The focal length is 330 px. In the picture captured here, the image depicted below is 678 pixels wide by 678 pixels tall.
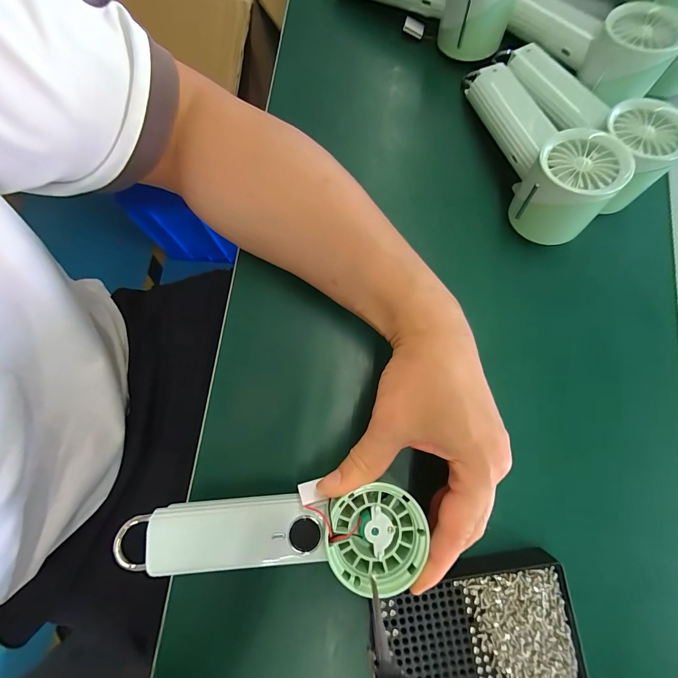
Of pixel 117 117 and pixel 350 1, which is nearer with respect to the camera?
pixel 117 117

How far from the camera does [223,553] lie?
20.9 centimetres

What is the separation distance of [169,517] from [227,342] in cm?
13.1

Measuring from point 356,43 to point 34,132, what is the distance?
324 mm

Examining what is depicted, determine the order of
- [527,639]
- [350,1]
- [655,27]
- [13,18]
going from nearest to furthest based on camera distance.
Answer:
[13,18] → [527,639] → [655,27] → [350,1]

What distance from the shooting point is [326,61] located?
398mm

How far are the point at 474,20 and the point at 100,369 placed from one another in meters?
0.454

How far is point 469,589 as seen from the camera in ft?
0.752

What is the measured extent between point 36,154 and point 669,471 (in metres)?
0.521

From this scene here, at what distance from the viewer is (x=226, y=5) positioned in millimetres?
358

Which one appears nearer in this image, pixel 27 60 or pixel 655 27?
pixel 27 60

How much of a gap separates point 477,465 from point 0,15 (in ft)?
1.064

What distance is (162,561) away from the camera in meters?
0.205

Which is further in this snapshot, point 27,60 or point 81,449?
point 81,449

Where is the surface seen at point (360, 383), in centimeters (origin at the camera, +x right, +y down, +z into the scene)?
(1.8, 3.7, 27.1)

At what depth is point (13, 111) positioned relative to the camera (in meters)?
0.169

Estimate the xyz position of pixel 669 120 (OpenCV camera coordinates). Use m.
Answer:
(0.253, -0.168, 0.249)

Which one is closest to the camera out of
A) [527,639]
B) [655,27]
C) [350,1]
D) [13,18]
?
[13,18]

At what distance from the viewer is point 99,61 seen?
185 millimetres

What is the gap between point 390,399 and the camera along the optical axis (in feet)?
0.635

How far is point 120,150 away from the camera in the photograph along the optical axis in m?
0.208

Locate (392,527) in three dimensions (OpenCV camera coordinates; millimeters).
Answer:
(34, 120, 206)

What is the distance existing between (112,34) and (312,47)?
284mm
